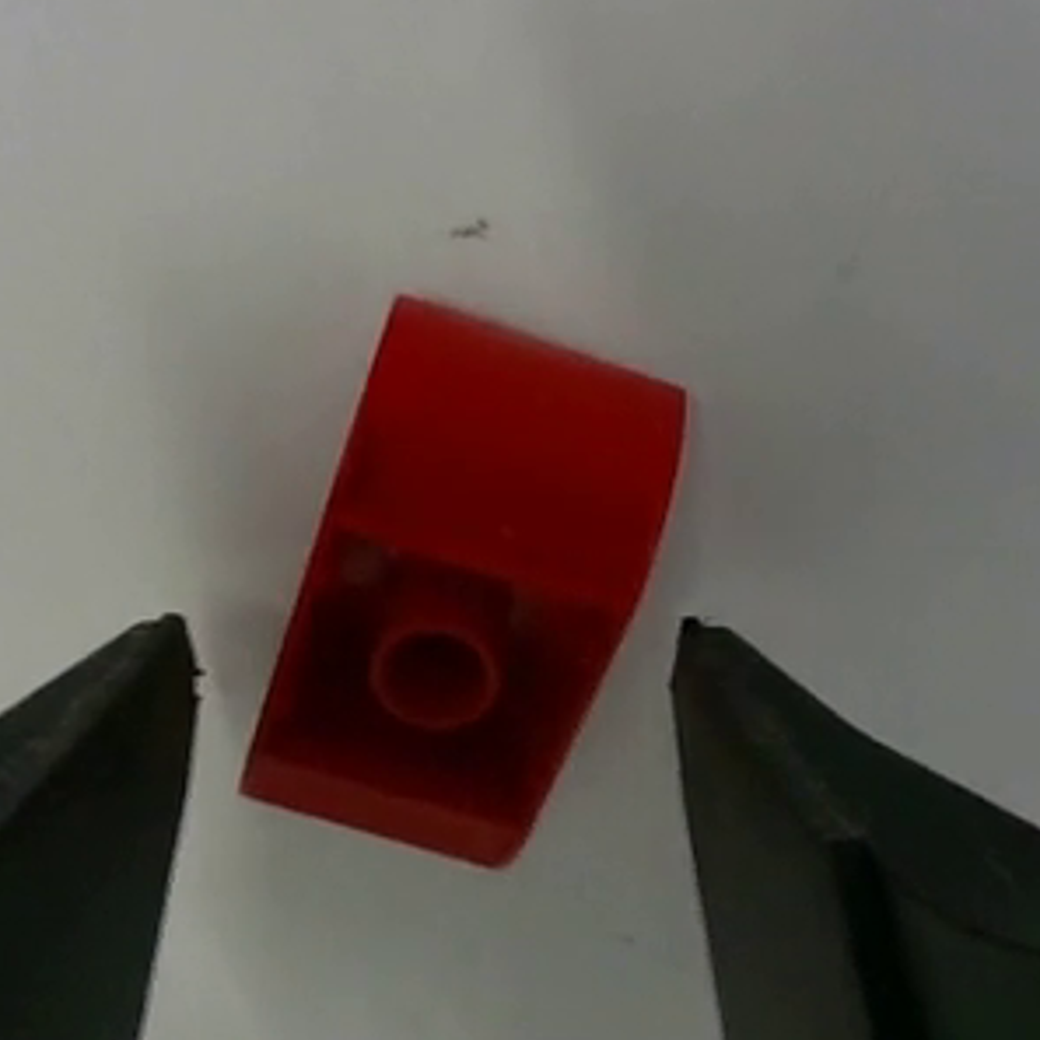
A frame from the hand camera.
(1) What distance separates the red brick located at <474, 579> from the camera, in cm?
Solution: 14 cm
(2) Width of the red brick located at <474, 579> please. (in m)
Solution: 0.03 m
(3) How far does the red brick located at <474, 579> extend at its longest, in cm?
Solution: 6 cm
